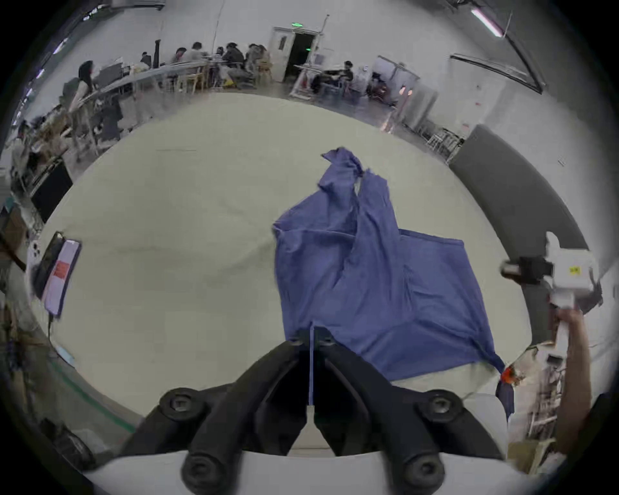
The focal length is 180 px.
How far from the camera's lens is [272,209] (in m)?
0.342

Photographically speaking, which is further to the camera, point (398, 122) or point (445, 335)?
point (398, 122)

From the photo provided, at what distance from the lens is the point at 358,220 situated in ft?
1.215

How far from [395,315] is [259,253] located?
24.5 centimetres

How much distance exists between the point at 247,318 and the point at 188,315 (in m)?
0.083

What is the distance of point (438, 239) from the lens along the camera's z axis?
0.445 meters

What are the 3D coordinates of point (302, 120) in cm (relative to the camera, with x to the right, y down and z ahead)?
(-3.1, -57.7, 70.4)

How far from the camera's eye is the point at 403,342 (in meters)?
0.248

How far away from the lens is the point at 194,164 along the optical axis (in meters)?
0.364

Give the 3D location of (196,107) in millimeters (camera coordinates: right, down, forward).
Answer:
(-559, -694, 614)

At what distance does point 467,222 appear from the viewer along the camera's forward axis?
62.0 cm

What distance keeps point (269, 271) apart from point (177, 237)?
0.170 meters

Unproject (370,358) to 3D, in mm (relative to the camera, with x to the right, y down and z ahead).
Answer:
(86, 157, 222)

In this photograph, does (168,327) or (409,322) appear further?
(409,322)

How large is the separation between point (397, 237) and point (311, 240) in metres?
0.202

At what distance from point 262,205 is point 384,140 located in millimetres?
903

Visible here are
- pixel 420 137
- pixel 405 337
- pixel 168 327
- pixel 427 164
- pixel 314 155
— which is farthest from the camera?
pixel 420 137

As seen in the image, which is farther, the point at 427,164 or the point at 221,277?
the point at 427,164

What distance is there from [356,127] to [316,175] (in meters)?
0.684

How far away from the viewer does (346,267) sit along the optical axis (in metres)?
0.300

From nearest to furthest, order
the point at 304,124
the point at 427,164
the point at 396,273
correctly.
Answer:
the point at 396,273
the point at 304,124
the point at 427,164

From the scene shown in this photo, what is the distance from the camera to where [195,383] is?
0.155 meters

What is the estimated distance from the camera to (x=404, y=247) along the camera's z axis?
38.0 cm
